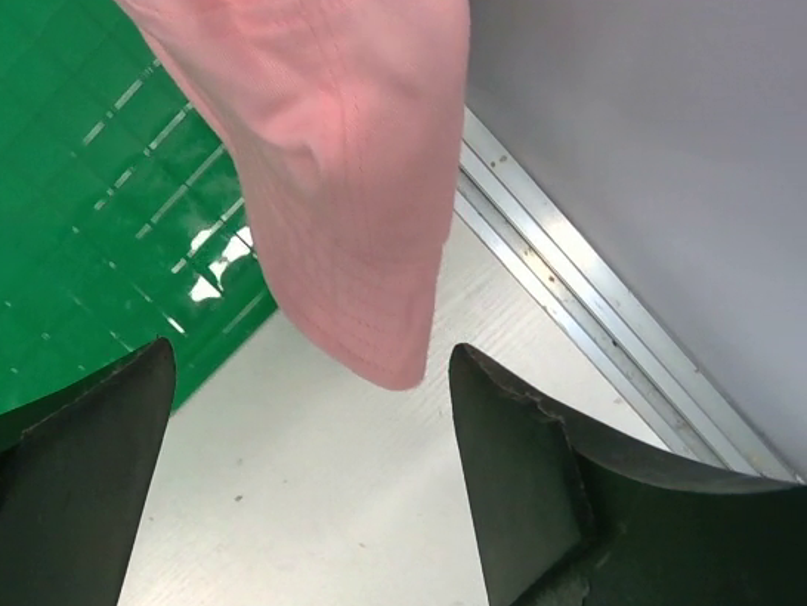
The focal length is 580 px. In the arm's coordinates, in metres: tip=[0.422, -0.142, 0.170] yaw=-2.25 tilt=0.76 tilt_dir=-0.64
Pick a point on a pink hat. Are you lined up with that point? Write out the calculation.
Pink hat: pixel (315, 45)
Where the gripper would land if it went straight down: (323, 318)
Gap right in the image ~ 0.000 m
Gap up in the image ~ 0.080 m
Image right, in the arm's axes = (cos(yaw), sin(yaw)) = (cos(-2.25), sin(-2.25)) = (-0.628, -0.778)
Image up, in the arm's axes = (-sin(yaw), cos(yaw)) = (0.778, -0.628)
Move = gap right * image right + gap up * image up = 0.000 * (-0.628, -0.778) + 0.080 * (0.778, -0.628) = (0.062, -0.050) m
Target = tip + move = (0.422, -0.142) + (0.062, -0.050) = (0.484, -0.192) m
Length of the move = sqrt(0.062**2 + (-0.050)**2) = 0.080 m
Lined up (within 0.02 m)? 0.080 >= 0.02, so no
